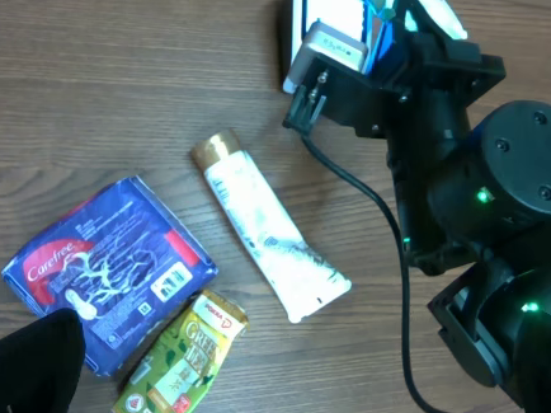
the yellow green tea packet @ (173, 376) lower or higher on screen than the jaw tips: lower
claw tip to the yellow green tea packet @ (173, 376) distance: 316 mm
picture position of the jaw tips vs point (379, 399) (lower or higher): higher
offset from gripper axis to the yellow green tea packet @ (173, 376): left 105 mm and down 237 mm
